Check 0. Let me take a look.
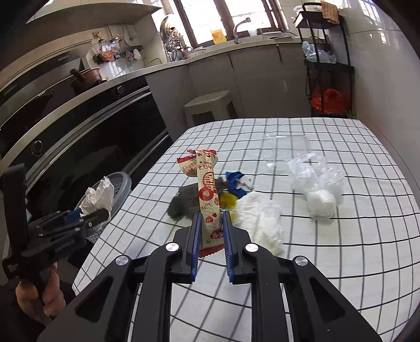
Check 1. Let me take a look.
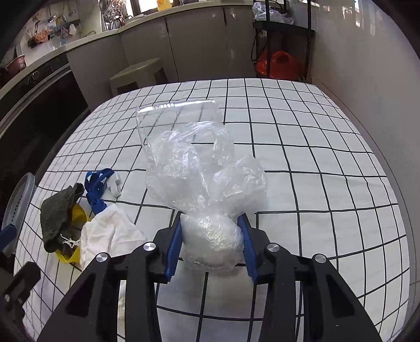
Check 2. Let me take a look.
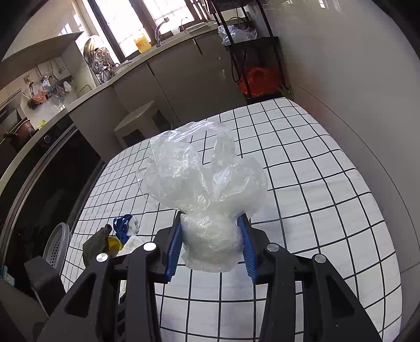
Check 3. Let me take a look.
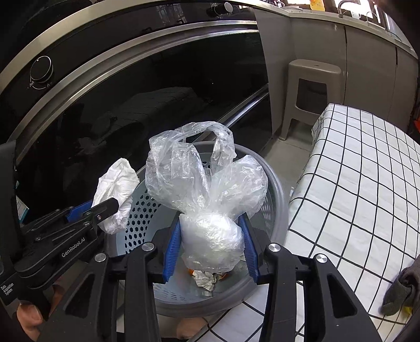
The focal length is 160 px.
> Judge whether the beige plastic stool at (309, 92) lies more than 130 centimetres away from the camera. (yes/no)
no
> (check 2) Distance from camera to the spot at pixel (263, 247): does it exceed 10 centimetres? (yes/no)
no
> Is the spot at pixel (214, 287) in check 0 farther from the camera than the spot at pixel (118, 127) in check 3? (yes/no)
no
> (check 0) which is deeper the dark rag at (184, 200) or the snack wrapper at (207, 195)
dark rag
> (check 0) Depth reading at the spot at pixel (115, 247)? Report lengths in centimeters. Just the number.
27.0
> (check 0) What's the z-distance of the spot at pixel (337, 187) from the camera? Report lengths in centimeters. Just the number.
18.8
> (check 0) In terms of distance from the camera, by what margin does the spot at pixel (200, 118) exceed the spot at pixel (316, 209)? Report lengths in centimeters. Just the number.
79.8
